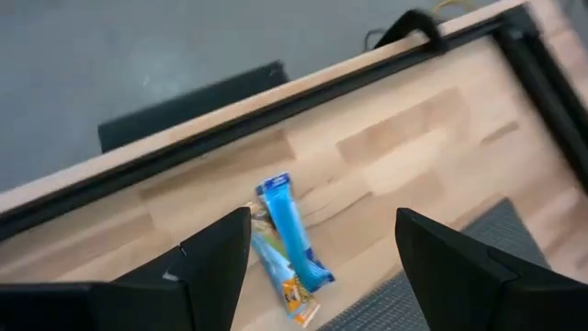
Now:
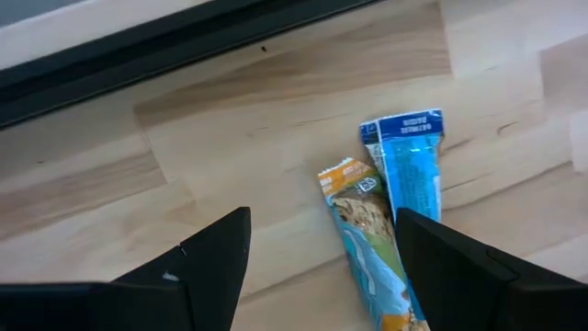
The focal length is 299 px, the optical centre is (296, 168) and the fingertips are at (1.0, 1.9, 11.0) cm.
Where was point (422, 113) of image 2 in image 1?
[281, 175]
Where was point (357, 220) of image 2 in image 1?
[257, 230]
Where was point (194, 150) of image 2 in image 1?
[171, 209]
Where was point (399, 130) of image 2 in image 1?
[271, 185]
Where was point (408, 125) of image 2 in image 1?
[275, 182]
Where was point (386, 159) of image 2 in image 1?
[268, 201]
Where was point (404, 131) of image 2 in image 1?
[274, 185]
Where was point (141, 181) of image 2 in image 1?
[142, 230]
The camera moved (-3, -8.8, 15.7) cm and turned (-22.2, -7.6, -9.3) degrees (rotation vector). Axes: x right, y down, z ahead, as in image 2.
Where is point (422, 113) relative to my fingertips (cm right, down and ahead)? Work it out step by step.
Same point in image 1: (281, 175)
Lens distortion: small
Without the rotation = (281, 175) rotated by (22.2, 7.6, 9.3) degrees = (330, 55)
Parallax in x = 330 − 422 = -92 px
Pixels from centre = 330 − 296 = 34 px
Depth = (focal length × move right − pixels from centre × move ahead) / parallax = (299 × (-3) − 34 × 15.7) / (-92) = (-897 − 533.8) / (-92) = -1430.8 / (-92) = 15.6 cm
Right of the camera = (x − centre x) × depth / focal length = (422 − 296) × 15.6 / 299 = 6.6 cm
Down from the camera = (y − centre y) × depth / focal length = (113 − 168) × 15.6 / 299 = -2.9 cm
Offset = (right, down, depth) − fingertips = (6.6, -2.9, 15.6) − (1.0, 1.9, 11.0) = (5.6, -4.8, 4.6) cm
Is that point where the fingertips would close? no
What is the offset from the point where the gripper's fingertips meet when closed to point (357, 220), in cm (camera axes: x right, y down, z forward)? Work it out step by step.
Same point in image 1: (257, 230)
Lens distortion: small
Without the rotation = (257, 230) rotated by (22.2, 7.6, 9.3) degrees = (297, 109)
Parallax in y = 109 − 220 = -111 px
Pixels from centre = 109 − 168 = -59 px
Depth = (focal length × move down − pixels from centre × move ahead) / parallax = (299 × (-8.8) − (-59) × 15.7) / (-111) = (-2631.2 − (-926.3)) / (-111) = -1704.9 / (-111) = 15.4 cm
Right of the camera = (x − centre x) × depth / focal length = (357 − 296) × 15.4 / 299 = 3.1 cm
Down from the camera = (y − centre y) × depth / focal length = (220 − 168) × 15.4 / 299 = 2.7 cm
Offset = (right, down, depth) − fingertips = (3.1, 2.7, 15.4) − (1.0, 1.9, 11.0) = (2.1, 0.8, 4.4) cm
Is that point where the fingertips would close? no
